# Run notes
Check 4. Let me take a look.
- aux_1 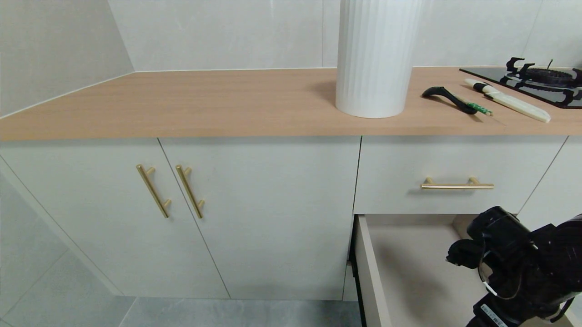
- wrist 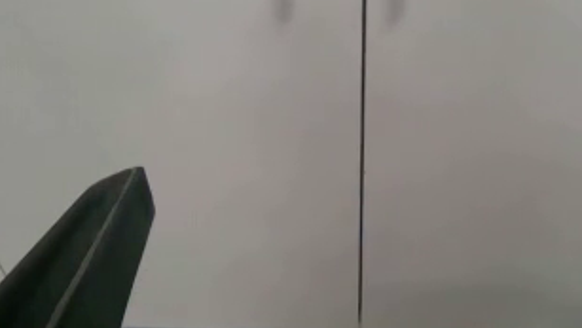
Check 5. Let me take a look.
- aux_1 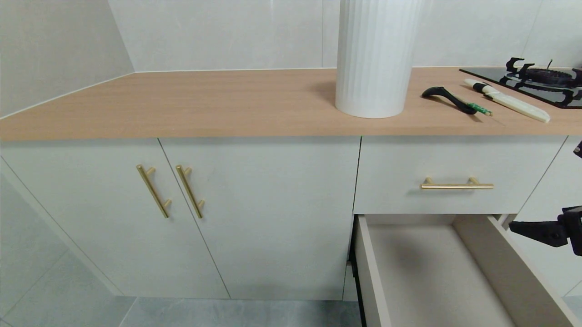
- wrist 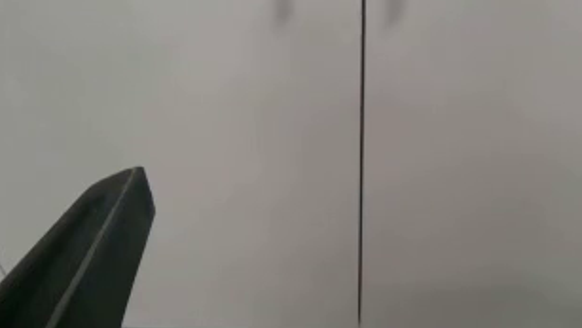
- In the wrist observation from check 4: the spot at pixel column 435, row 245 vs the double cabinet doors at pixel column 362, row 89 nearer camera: double cabinet doors at pixel column 362, row 89
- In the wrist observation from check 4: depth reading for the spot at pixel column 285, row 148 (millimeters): 502
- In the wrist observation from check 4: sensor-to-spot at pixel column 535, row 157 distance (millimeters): 487
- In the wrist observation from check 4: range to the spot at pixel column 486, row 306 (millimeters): 606
